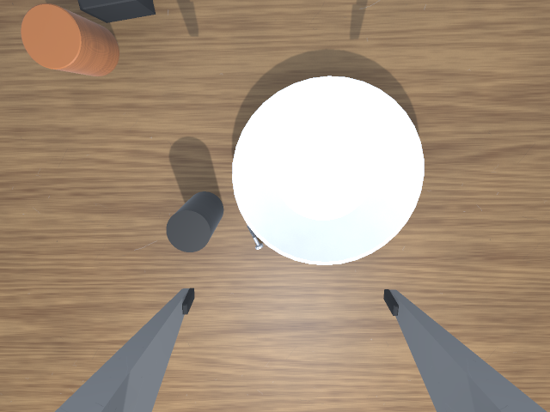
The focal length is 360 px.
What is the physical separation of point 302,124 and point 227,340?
0.217m

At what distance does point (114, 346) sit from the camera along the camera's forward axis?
0.352 metres

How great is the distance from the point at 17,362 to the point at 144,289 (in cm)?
16.1

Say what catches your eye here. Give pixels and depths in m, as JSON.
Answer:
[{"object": "bolt", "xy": [254, 238], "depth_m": 0.313}, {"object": "cylinder", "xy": [195, 222], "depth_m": 0.253}, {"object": "plate", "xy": [327, 170], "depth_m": 0.296}]

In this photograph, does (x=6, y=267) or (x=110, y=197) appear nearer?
(x=110, y=197)

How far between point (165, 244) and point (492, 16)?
12.65 inches

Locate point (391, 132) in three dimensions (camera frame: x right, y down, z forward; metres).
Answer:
(0.090, -0.057, 0.276)

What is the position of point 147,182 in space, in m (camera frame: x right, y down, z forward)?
(-0.110, -0.020, 0.307)

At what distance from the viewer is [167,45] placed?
0.909ft

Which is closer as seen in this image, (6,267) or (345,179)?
(345,179)

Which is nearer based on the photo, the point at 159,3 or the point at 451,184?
the point at 159,3

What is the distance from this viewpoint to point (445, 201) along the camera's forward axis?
0.305m

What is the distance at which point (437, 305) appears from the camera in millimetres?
332

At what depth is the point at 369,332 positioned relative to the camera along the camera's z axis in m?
0.341

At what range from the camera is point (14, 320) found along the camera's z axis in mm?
346

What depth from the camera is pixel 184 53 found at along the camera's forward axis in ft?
0.914

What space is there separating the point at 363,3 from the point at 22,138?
0.297 metres

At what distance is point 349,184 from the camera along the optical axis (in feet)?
0.981
